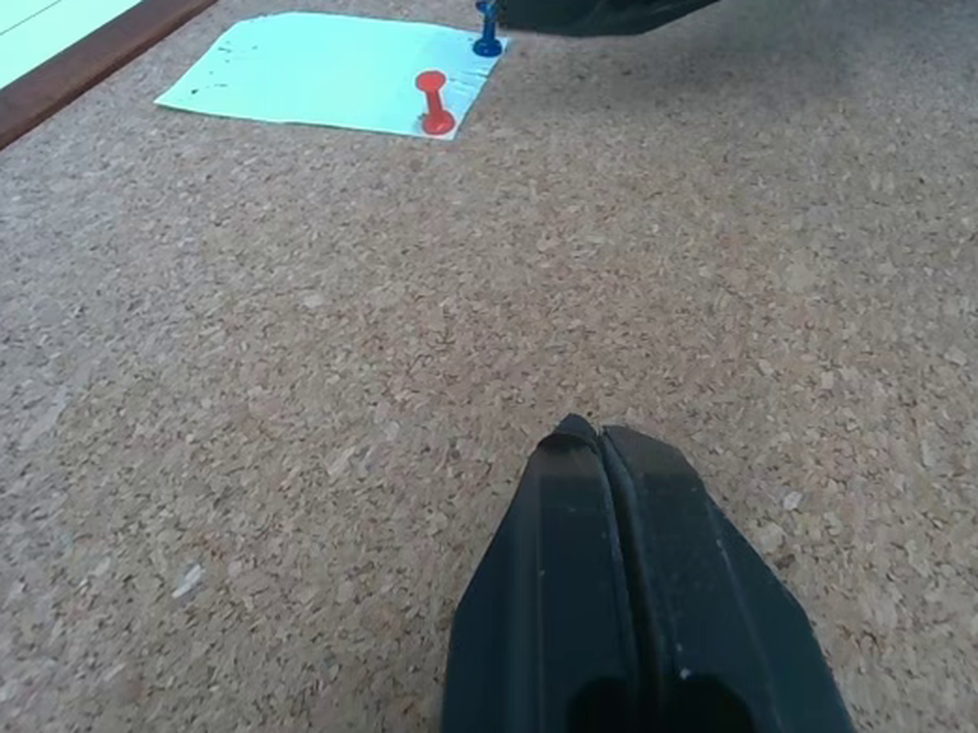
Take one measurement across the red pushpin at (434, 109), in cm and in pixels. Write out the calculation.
Physical size ≈ 1.4 cm
Endpoints: (427, 72), (440, 133)
Size in the image = √((440 − 427)² + (133 − 72)²) = 62 px
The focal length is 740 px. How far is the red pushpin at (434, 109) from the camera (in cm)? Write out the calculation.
Depth = focal length × physical size / size in the image = 740 × 1.4 / 62 = 16.7 cm
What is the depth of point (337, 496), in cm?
10.5
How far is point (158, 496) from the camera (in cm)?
10.6
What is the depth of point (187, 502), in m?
0.10
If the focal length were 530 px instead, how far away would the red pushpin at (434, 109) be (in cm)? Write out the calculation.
Depth = focal length × physical size / size in the image = 530 × 1.4 / 62 = 12.0 cm
